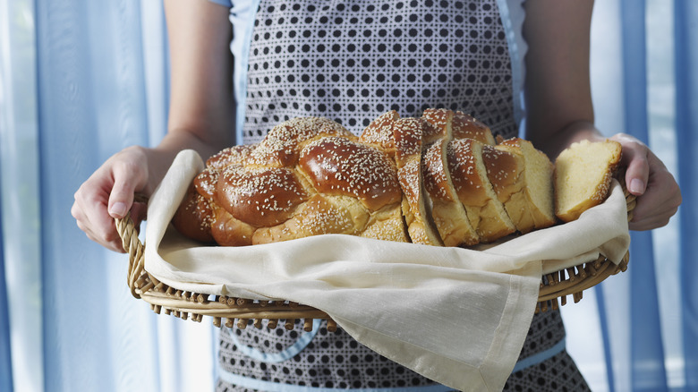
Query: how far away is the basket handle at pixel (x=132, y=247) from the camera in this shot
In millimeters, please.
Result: The basket handle at pixel (x=132, y=247) sits about 732 mm away.
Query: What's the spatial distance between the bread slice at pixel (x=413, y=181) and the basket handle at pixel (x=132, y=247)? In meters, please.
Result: They're about 0.252 m apart.
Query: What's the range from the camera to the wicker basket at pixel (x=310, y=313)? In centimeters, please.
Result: 66.2 cm.
